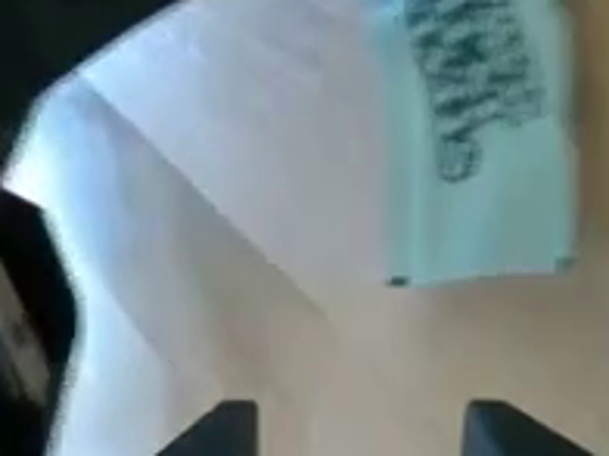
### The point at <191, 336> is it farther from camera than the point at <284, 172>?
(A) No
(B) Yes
B

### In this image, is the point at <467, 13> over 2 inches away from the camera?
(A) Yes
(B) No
A

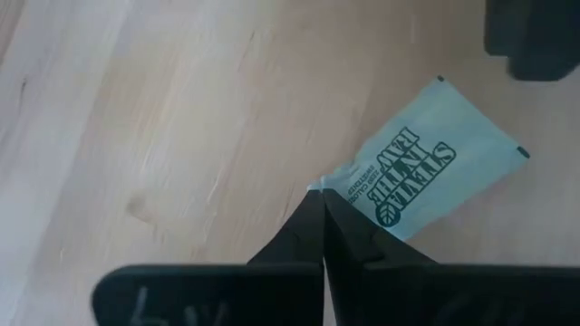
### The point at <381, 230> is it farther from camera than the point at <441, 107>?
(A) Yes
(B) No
B

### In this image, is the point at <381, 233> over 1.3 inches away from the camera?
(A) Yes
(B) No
A

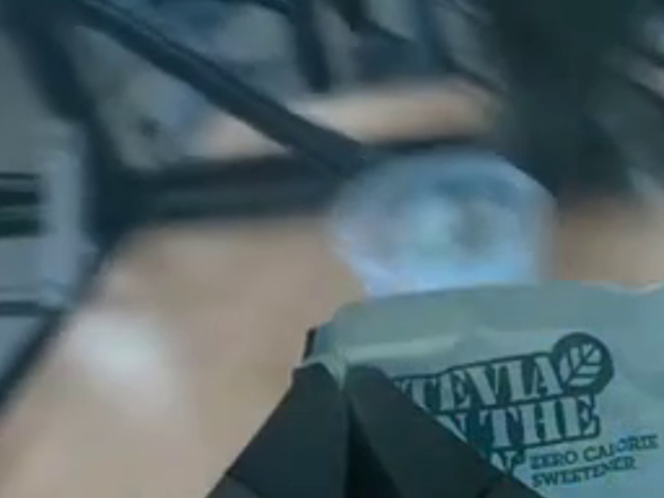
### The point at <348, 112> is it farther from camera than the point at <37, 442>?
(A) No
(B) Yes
B

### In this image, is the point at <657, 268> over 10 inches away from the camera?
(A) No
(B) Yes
B

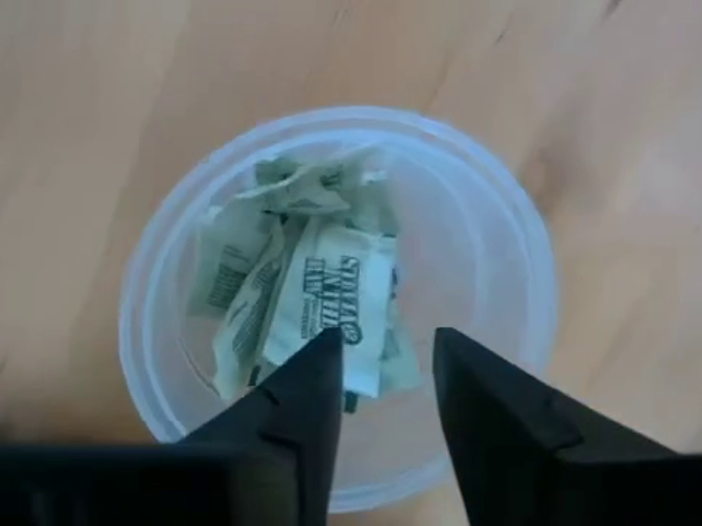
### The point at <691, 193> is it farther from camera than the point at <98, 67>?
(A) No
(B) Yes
B

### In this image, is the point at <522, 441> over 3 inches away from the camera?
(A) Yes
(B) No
B

